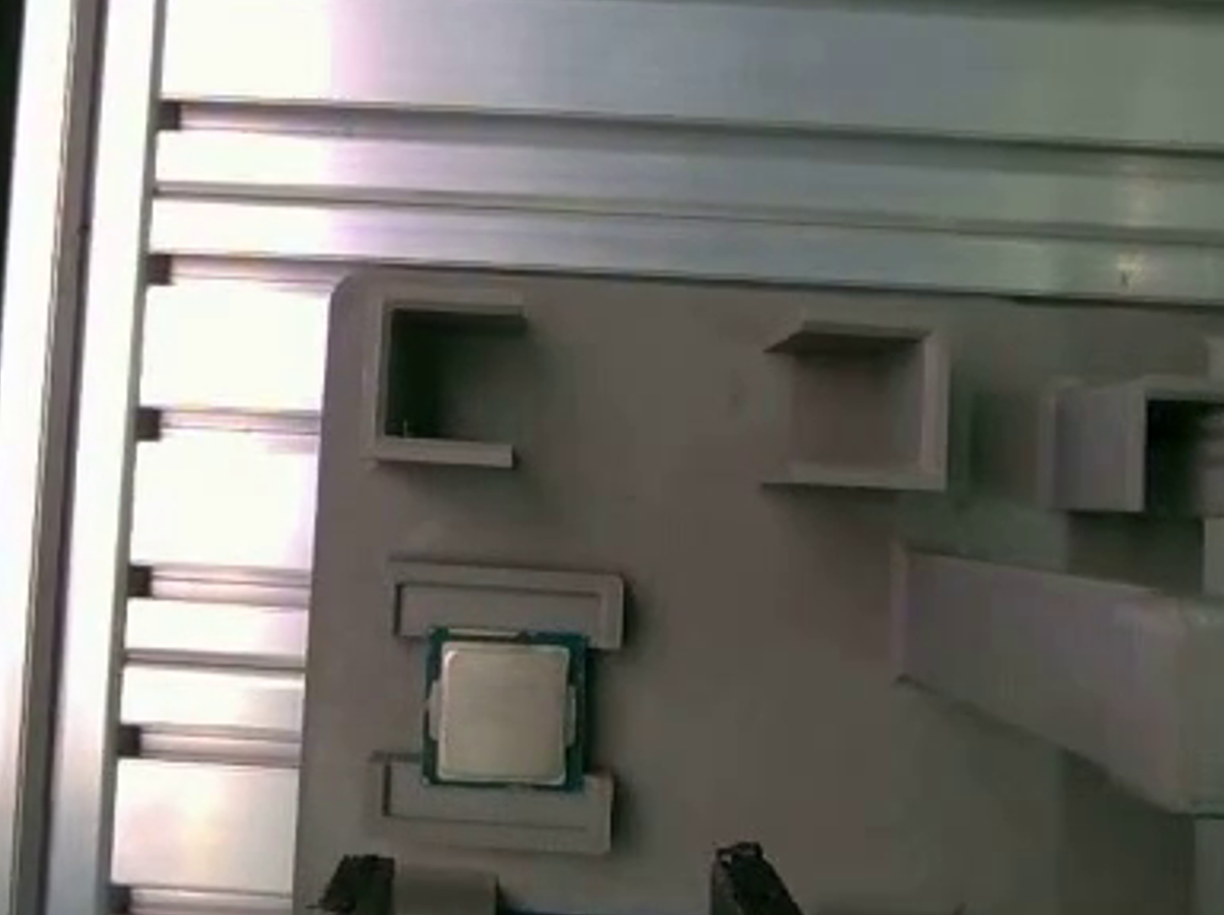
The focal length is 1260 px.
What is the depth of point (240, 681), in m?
0.318
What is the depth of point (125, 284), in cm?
32.2
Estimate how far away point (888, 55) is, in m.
0.322
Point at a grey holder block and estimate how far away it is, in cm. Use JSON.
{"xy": [1216, 710], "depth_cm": 16.8}
